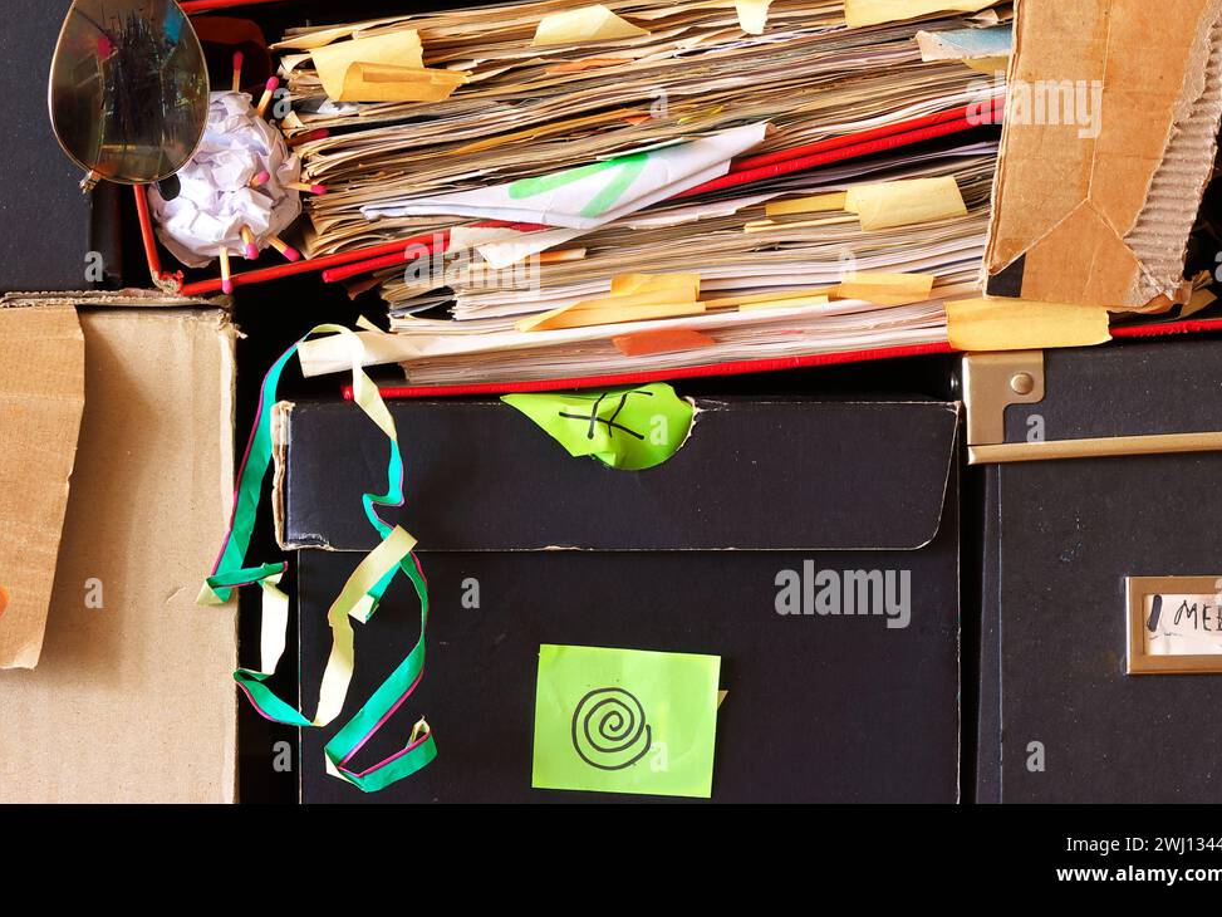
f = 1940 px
Q1. Find the depth of the cardboard box near (649, 589). Answer in inches. Digits only.
A1. 32.0

Q2. In the real world, how wide is the green and yellow ribbon? Answer in inches. Digits only.
A2. 3.7

Q3. At what distance from the camera does the torn paper scrap near (590, 186) appear? Answer in inches. Digits only.
A3. 31.5

